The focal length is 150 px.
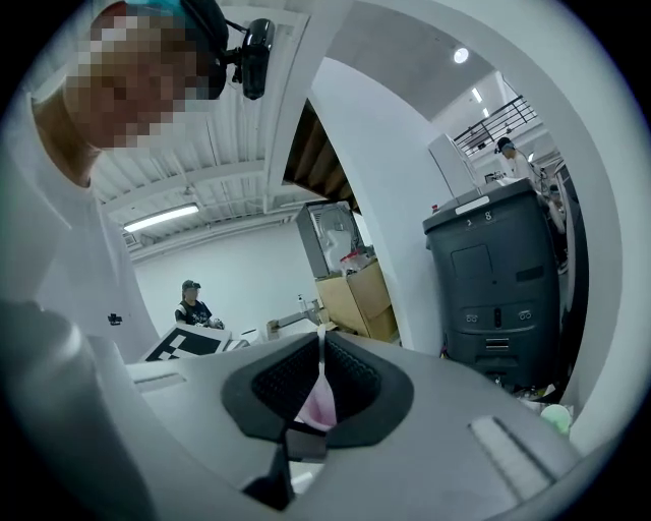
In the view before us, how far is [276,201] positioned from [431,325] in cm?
279.6

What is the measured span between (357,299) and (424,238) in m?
0.59

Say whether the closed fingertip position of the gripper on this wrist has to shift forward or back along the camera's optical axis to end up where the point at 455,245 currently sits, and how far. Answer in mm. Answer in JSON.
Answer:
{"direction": "forward", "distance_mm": 409}

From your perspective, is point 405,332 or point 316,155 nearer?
point 405,332

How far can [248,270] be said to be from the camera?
9.548ft

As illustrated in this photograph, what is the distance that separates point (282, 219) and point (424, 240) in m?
2.77

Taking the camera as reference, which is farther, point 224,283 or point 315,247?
point 224,283

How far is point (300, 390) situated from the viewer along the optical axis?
8.3 centimetres

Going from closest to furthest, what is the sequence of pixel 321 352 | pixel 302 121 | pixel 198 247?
pixel 321 352 < pixel 302 121 < pixel 198 247

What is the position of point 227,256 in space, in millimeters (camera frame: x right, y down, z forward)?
(-1984, -30, 2804)

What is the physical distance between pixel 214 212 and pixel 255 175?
129.0cm

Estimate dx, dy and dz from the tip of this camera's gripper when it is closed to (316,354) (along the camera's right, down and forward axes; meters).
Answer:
(0.001, 0.017, -0.005)

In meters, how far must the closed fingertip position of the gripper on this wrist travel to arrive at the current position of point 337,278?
0.78

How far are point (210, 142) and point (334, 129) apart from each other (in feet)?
4.47

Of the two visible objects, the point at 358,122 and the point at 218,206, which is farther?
the point at 218,206

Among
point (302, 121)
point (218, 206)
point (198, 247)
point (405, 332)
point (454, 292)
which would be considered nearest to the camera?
point (454, 292)

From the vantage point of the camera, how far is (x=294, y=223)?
3.38m

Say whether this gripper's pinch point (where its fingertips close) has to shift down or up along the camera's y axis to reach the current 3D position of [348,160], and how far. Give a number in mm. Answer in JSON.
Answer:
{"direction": "up", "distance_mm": 611}

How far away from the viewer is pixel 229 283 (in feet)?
9.00

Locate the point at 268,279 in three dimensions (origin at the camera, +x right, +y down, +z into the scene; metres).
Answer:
(-1.165, 0.426, 3.000)

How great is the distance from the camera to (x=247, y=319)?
8.985 feet

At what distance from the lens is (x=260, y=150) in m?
1.55

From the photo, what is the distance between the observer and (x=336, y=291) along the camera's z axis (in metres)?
0.94

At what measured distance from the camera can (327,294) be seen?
1078mm

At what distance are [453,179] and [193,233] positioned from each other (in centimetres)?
400.3

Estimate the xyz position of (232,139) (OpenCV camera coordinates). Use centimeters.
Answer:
(-99.0, -126.6, 124.5)

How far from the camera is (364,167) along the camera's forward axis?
787mm
